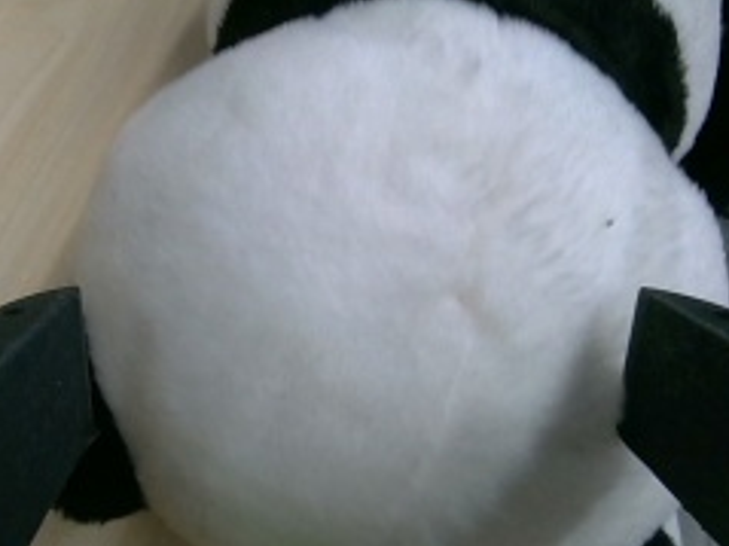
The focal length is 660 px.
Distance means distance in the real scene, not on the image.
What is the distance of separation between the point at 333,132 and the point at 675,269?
0.06m

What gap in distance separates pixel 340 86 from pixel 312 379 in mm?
56

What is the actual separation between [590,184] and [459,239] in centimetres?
2.2

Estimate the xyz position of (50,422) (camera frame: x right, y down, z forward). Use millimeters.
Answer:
(-41, 19, 81)

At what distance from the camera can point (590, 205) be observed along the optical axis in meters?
0.10

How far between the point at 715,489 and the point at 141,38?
245 mm

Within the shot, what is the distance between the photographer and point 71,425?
3.49 inches

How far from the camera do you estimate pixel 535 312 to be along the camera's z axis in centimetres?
9.7

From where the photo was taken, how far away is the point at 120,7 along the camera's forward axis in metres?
0.26

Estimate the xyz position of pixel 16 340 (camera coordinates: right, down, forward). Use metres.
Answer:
(-0.041, 0.008, 0.074)

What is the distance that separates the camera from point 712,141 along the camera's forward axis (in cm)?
47.5

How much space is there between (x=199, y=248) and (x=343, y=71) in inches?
1.63

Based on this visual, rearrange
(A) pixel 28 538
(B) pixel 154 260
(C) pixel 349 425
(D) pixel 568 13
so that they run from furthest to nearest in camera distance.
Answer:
(D) pixel 568 13 > (B) pixel 154 260 > (C) pixel 349 425 > (A) pixel 28 538

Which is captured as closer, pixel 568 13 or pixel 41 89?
pixel 568 13

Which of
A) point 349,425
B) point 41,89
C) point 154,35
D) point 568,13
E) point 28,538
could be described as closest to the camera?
point 28,538

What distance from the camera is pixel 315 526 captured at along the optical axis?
111 millimetres

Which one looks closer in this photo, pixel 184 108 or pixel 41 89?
pixel 184 108

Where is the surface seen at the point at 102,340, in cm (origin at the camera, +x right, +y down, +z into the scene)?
(-4.7, 1.2, 11.4)

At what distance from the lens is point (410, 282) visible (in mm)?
104

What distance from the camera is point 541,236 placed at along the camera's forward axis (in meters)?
0.10

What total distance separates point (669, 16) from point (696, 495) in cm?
12.2

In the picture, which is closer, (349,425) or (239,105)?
(349,425)

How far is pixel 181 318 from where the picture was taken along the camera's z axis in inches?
4.37
